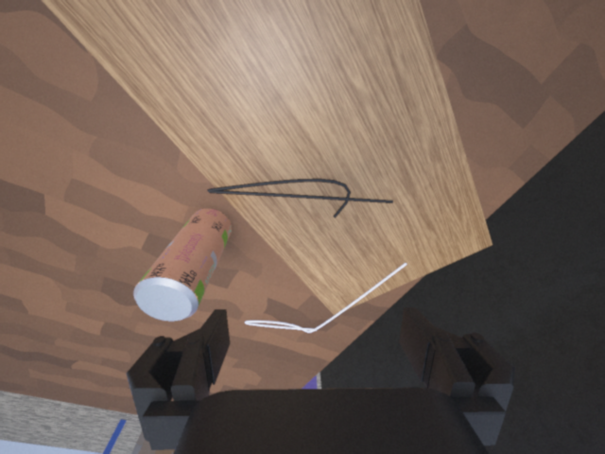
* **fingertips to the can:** 135 millimetres.
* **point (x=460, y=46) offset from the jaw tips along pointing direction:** 149 millimetres.
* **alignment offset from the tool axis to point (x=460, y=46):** 144 millimetres right; 191 millimetres up.
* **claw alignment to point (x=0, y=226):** 404 millimetres left; 3 millimetres up.
